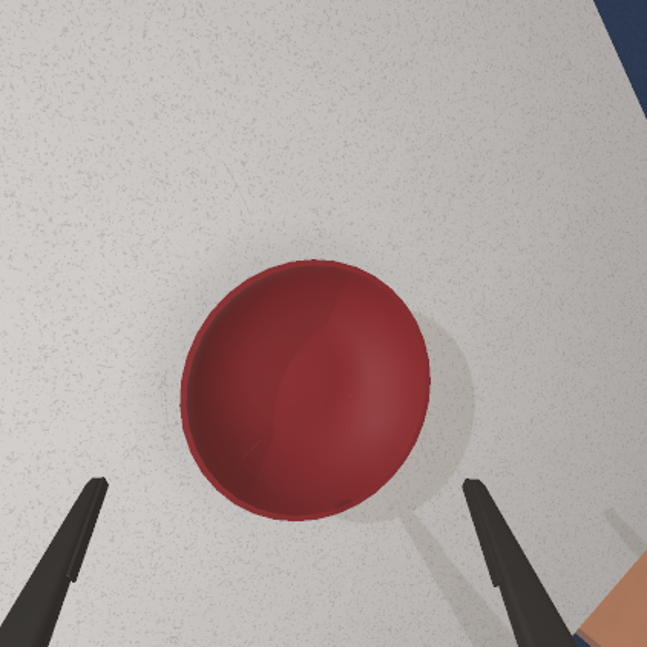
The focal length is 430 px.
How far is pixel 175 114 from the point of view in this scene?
0.212 m

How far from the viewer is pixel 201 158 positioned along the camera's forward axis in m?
0.219

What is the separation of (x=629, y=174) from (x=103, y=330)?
0.367m

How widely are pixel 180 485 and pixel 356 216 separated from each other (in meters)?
0.181

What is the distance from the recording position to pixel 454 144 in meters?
0.274

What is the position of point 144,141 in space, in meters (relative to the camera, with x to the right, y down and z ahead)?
(-0.091, -0.092, 0.208)

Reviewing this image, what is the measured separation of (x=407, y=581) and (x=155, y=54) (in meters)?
0.344

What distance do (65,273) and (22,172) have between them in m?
0.051

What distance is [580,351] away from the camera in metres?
0.328

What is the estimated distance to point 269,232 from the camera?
0.236m

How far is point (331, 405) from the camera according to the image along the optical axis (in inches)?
10.08

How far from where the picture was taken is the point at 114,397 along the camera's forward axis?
0.214 metres

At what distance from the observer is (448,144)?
0.273 meters

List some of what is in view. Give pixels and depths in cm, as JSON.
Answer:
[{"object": "bowl", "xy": [305, 390], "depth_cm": 24.9}]

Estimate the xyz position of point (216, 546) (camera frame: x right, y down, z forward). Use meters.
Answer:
(-0.062, 0.126, 0.243)
